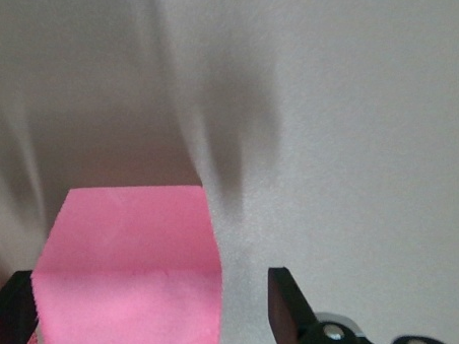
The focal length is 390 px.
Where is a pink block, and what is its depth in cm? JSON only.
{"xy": [128, 273], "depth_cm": 11.7}
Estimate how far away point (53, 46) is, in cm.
16.0
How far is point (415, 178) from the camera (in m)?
0.183
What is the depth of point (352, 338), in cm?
10.1
